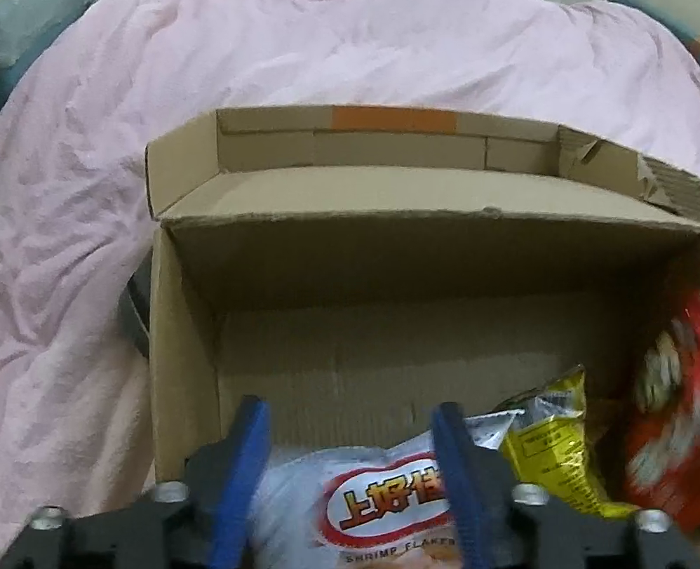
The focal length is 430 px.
Q1. Compute the depth of the spot at (646, 308) in camera coordinates.
A1. 238 millimetres

Q2. The spot at (279, 159) vs the spot at (380, 241), which is nearer the lens?
A2. the spot at (380, 241)

Q3. Find the distance between the spot at (109, 418) and the camera.
A3. 224 millimetres

Q4. Looking at this photo, what's the depth of the spot at (534, 65)?
A4. 614 millimetres

Q5. What is the depth value of the spot at (561, 296)?
A5. 265 millimetres

Q6. I need to know if the spot at (590, 557) is closer than 40 millimetres to the camera. Yes or no?
A6. no

Q7. What's the spatial distance between the spot at (590, 557) and the spot at (380, 241)?
A7. 135 millimetres

Q8. Quick check: how far is the spot at (646, 308) from the spot at (109, 418)?
A8. 350 millimetres

